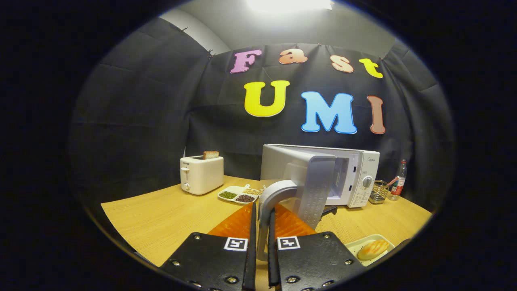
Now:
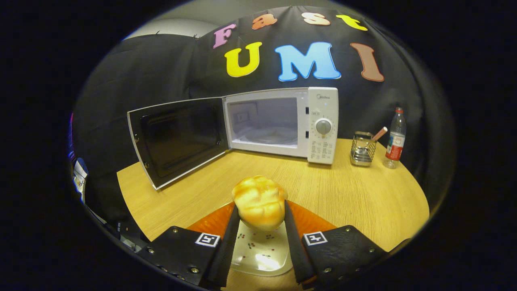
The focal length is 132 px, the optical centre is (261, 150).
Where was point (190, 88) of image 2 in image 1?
[193, 112]
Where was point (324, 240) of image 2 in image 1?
on the gripper
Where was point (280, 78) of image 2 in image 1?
[303, 128]
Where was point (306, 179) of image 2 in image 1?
[357, 223]
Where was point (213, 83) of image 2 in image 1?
[222, 114]
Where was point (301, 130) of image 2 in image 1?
[347, 185]
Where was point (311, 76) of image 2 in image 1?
[332, 129]
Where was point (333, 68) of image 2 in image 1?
[352, 123]
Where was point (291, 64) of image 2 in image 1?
[316, 114]
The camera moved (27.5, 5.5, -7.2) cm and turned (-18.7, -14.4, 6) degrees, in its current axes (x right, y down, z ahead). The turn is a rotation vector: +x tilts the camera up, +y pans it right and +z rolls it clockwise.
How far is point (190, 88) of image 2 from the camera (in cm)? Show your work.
Match in image 1: (193, 112)
Lens distortion: too large to triangulate
Depth by eye ≈ 95.2 cm
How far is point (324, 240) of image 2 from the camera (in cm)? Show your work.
Match in image 1: it moves with the camera, so can't triangulate
Depth by eye ≈ 5.8 cm
